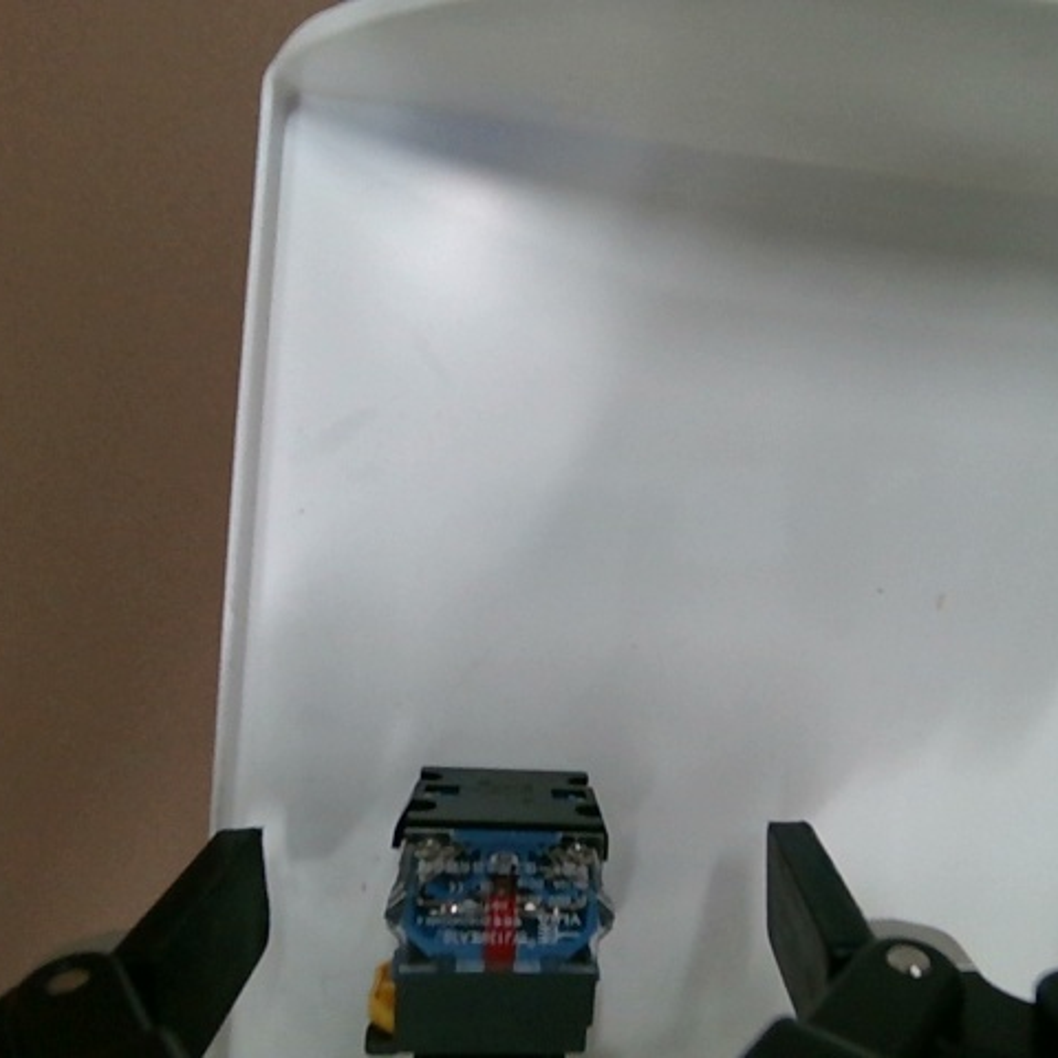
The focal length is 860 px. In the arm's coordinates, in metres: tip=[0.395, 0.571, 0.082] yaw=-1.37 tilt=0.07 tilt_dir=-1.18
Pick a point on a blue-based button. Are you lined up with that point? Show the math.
Blue-based button: at (499, 913)
Spot straight below the gripper: (518, 843)
Gap right in the image: about -0.003 m
Gap up in the image: about 0.003 m
Image right, in the arm's axes = (cos(yaw), sin(yaw)) = (cos(-1.37), sin(-1.37)) = (0.199, -0.980)
Image up, in the arm's axes = (-sin(yaw), cos(yaw)) = (0.980, 0.199)
Move = gap right * image right + gap up * image up = -0.003 * (0.199, -0.980) + 0.003 * (0.980, 0.199) = (0.002, 0.004) m
Goal = tip + move = (0.395, 0.571) + (0.002, 0.004) = (0.397, 0.575) m
Length of the move = sqrt(0.002^2 + 0.004^2) = 0.004 m
Lined up (within 0.02 m)? 0.004 < 0.02, so yes
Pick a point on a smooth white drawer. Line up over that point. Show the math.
Smooth white drawer: at (746, 554)
Spot straight below the gripper: (518, 843)
Gap right in the image: about 0.045 m
Gap up in the image: about 0.055 m
Image right, in the arm's axes = (cos(yaw), sin(yaw)) = (cos(-1.37), sin(-1.37)) = (0.199, -0.980)
Image up, in the arm's axes = (-sin(yaw), cos(yaw)) = (0.980, 0.199)
Move = gap right * image right + gap up * image up = 0.045 * (0.199, -0.980) + 0.055 * (0.980, 0.199) = (0.063, -0.033) m
Goal = tip + move = (0.395, 0.571) + (0.063, -0.033) = (0.458, 0.538) m
Length of the move = sqrt(0.063^2 + (-0.033)^2) = 0.071 m
Lined up before the move (within 0.02 m)? 0.071 >= 0.02, so no
